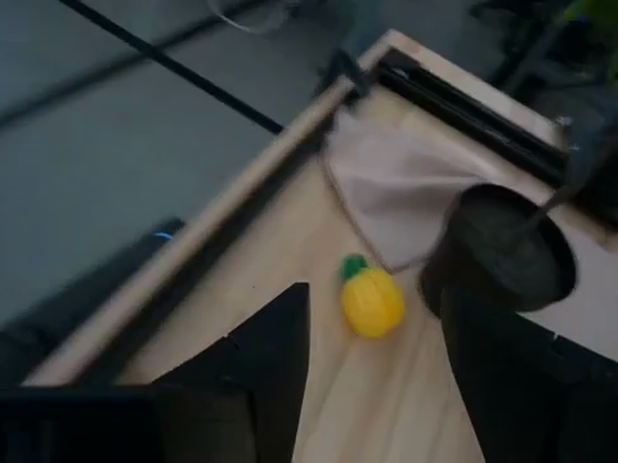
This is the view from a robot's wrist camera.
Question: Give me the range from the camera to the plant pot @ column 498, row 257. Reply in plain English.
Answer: The distance from the camera to the plant pot @ column 498, row 257 is 33.2 centimetres.

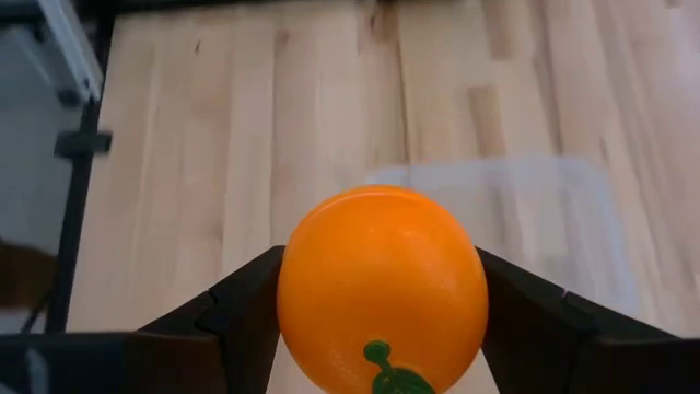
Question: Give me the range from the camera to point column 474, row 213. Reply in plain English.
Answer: The distance from the camera to point column 474, row 213 is 33.0 centimetres.

